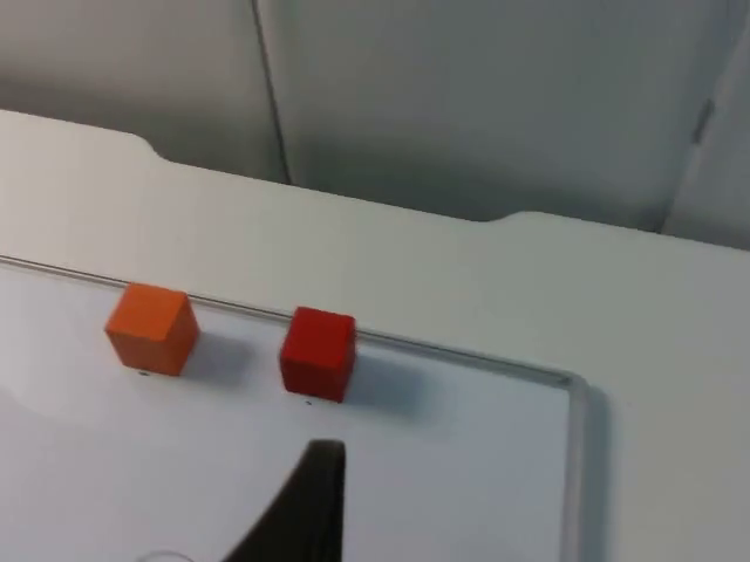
If sunlight bounced off a mirror at the solid orange cube at (152, 330) and landed on the solid red cube at (316, 357), which way in the frame would the reflected light travel, right or left?
Answer: right
Is pulling the solid orange cube at (152, 330) to the left in the photo a way to move it away from the solid red cube at (316, 357)?
Answer: yes
Which border of the image, right or left, is farther from the whiteboard at (125, 465)?
Answer: right
